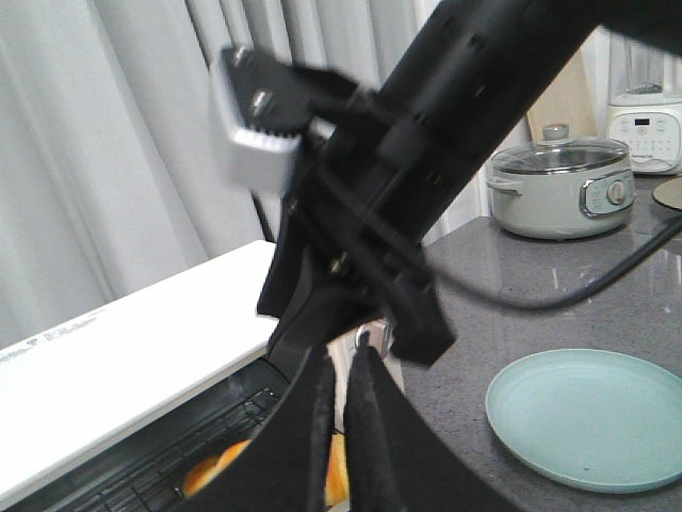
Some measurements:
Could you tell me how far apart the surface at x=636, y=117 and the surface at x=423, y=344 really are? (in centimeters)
approx. 119.6 centimeters
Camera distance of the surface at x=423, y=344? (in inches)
approx. 7.5 inches
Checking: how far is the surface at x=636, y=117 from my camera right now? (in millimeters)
approx. 1169 millimeters
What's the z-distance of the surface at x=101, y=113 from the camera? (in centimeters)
approx. 60.9 centimeters
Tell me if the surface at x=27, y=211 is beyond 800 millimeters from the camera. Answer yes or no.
no
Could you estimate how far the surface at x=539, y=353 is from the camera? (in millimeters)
approx. 594 millimeters
